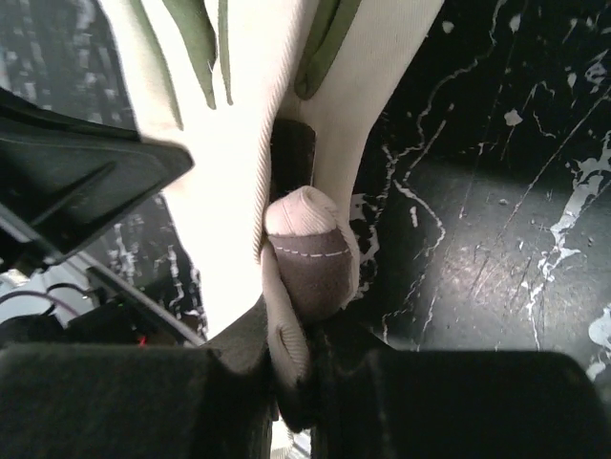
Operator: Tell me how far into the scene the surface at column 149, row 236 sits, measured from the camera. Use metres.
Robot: 0.38 metres
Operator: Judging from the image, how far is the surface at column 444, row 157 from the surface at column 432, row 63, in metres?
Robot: 0.04 metres
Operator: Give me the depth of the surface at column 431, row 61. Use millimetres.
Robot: 170 millimetres
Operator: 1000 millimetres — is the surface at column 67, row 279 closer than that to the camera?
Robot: yes
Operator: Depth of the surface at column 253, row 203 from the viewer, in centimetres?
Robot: 11 centimetres
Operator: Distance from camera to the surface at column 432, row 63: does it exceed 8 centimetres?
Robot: yes
